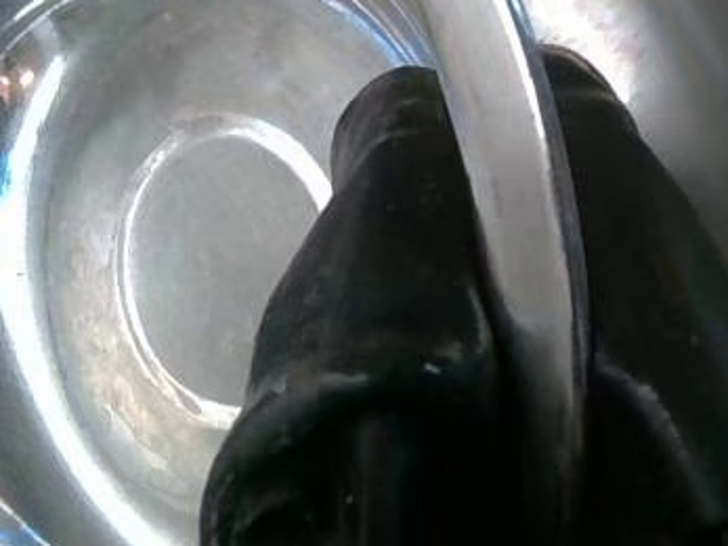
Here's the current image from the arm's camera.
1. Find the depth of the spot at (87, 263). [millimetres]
143 millimetres
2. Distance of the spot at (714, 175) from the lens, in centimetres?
10 centimetres
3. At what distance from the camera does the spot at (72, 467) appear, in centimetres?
15 centimetres
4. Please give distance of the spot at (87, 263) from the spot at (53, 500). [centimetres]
4 centimetres
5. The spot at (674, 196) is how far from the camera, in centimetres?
6 centimetres
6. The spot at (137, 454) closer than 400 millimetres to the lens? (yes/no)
yes
